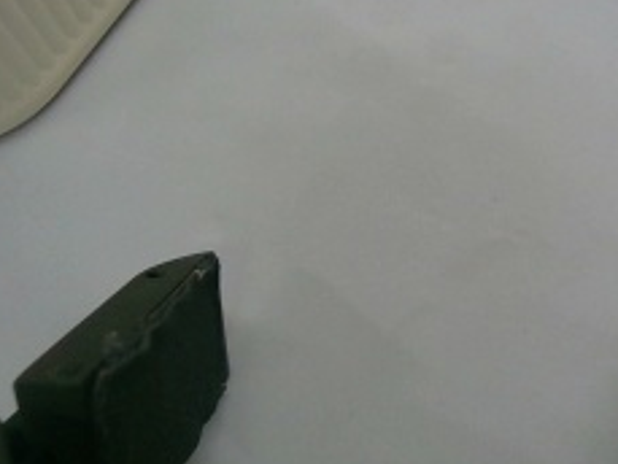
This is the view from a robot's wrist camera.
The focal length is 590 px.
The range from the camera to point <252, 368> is 104 mm.
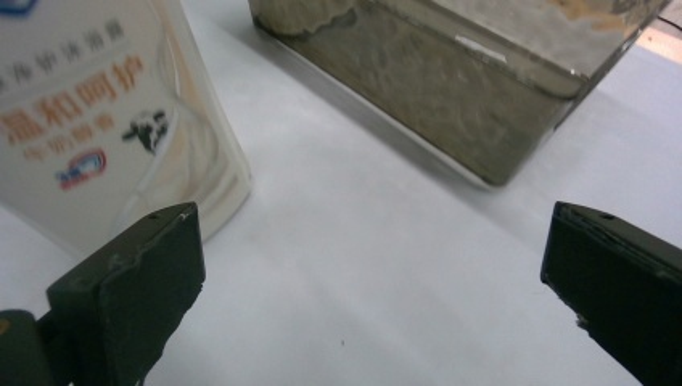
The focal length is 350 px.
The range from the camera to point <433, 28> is 178 mm.
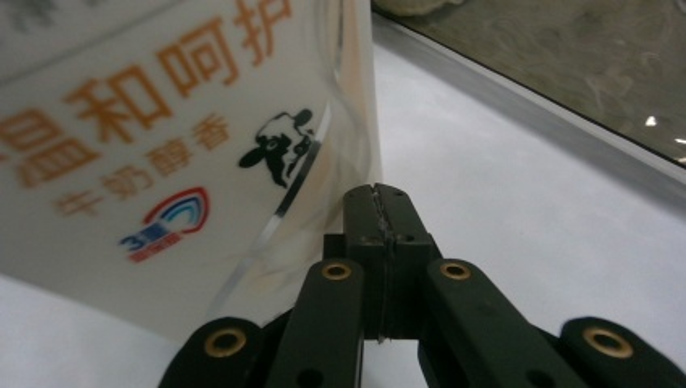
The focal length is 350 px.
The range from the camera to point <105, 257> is 61 mm.
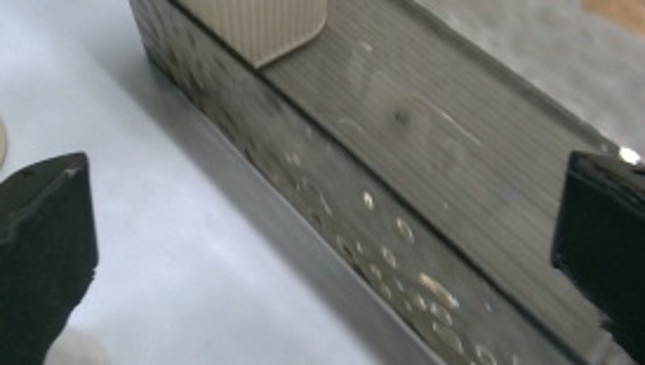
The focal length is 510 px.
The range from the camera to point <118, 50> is 279 mm.
